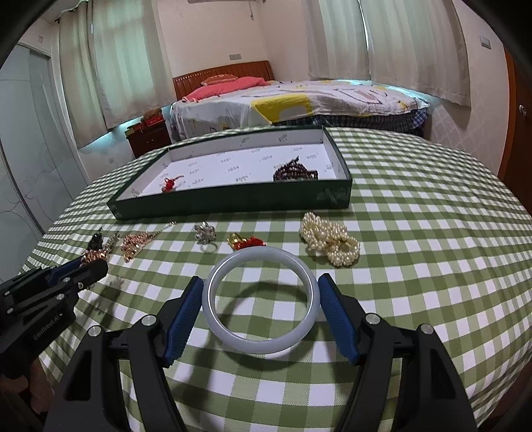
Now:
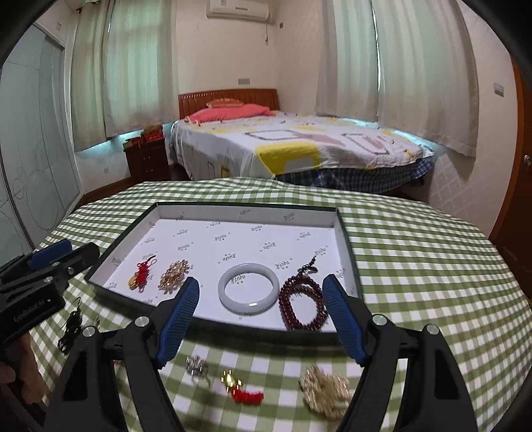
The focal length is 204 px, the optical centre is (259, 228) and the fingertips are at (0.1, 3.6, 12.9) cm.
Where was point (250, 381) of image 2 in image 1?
[254, 238]
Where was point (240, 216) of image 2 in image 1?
[241, 144]
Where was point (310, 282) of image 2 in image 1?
[302, 170]
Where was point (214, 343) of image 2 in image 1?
[223, 218]
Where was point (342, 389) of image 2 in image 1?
[341, 232]
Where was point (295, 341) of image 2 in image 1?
[292, 206]
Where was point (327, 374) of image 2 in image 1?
[325, 221]
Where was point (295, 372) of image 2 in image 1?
[295, 228]
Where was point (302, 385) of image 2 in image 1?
[302, 234]
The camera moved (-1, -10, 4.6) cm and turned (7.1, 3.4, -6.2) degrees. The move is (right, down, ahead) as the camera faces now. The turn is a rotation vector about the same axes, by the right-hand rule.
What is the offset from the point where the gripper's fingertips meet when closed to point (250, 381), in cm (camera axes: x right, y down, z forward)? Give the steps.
Match in image 1: (254, 238)
Lens distortion: too large to triangulate
Depth ≈ 13.9 cm
Right of the camera ≈ -0.8 cm
Down from the camera ≈ 13.2 cm
From the fingertips = (right, down, depth) − fingertips = (-0.8, 13.2, 13.9) − (0.1, 3.6, 12.9) = (-0.9, 9.6, 1.0) cm
Between the fingers? no
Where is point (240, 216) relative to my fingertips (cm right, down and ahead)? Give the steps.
Match in image 1: (241, 144)
Lens distortion: too large to triangulate
Depth ≈ 34.1 cm
Right of the camera = (x − centre x) × depth ÷ focal length = (240 − 259) × 34.1 ÷ 204 = -3.2 cm
Down from the camera = (y − centre y) × depth ÷ focal length = (216 − 228) × 34.1 ÷ 204 = -2.0 cm
From the fingertips = (right, down, depth) − fingertips = (-3.2, -2.0, 34.1) − (0.1, 3.6, 12.9) = (-3.3, -5.6, 21.2) cm
Between the fingers? no
